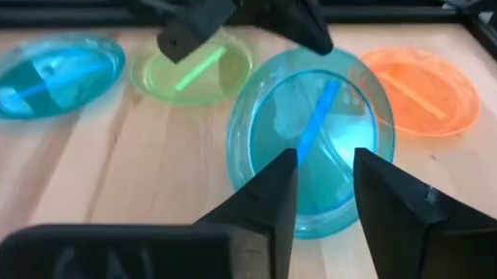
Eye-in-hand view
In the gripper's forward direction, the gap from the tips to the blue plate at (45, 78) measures ten inches.
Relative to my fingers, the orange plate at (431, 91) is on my right.
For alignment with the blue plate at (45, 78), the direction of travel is left.
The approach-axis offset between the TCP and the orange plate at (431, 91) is eleven inches.
